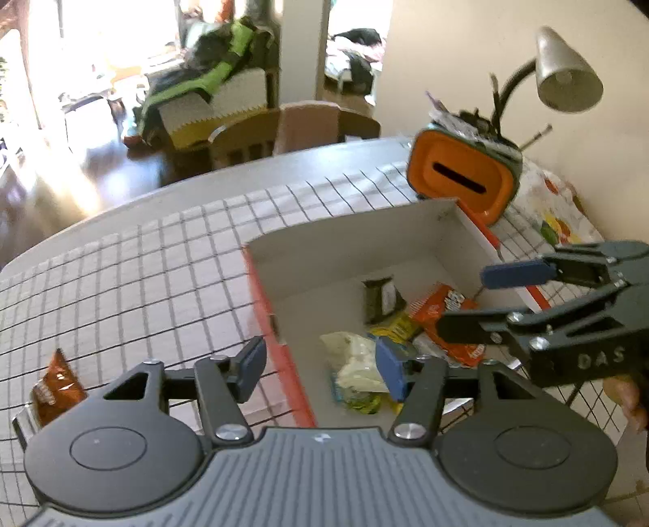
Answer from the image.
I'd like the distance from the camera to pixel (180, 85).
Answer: roughly 133.1 centimeters
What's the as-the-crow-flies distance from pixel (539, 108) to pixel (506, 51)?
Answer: roughly 19.5 centimeters
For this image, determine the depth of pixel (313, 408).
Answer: roughly 29.0 centimeters
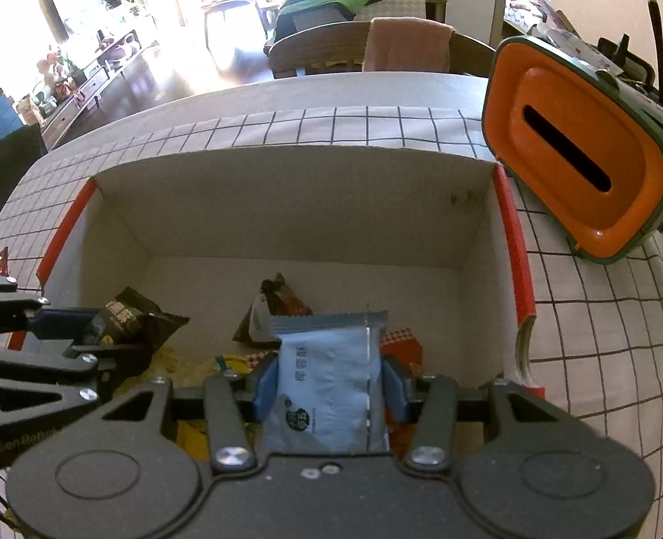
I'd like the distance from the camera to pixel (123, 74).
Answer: roughly 265.9 centimeters
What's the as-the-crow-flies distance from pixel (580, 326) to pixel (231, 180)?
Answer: roughly 27.8 centimeters
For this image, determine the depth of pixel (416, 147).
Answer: roughly 32.3 centimeters
